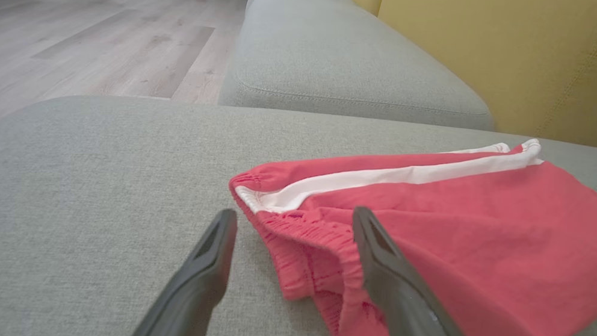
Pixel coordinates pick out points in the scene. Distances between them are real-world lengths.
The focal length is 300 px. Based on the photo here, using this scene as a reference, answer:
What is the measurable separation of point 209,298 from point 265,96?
0.488m

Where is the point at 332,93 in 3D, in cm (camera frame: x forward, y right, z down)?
(55.2, 6.2, -13.6)

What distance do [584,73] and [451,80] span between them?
22.9 centimetres

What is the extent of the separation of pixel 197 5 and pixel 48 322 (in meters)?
3.150

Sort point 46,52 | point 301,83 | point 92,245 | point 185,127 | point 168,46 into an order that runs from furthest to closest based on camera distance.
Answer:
point 168,46, point 46,52, point 301,83, point 185,127, point 92,245

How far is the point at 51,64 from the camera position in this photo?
131.4 centimetres

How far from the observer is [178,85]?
1299 mm

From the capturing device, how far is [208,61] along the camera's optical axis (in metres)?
1.590

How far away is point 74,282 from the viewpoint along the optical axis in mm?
157

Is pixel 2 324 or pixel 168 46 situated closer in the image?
pixel 2 324

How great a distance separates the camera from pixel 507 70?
646 mm

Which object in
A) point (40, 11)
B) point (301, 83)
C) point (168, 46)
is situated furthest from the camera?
point (40, 11)

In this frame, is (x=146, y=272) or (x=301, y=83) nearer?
(x=146, y=272)

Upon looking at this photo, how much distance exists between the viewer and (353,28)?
0.894 meters

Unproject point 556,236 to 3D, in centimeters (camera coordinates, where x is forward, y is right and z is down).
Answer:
(17.6, 16.0, 4.2)

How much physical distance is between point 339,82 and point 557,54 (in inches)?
15.75

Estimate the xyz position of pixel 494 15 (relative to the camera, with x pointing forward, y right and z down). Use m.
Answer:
(0.703, 0.457, -0.354)

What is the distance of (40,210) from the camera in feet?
0.644

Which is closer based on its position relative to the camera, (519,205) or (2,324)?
(2,324)

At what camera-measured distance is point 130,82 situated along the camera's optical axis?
49.35 inches

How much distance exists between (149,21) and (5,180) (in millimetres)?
2284

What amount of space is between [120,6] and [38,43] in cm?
108.5

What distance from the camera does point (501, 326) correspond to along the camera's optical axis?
0.477 ft
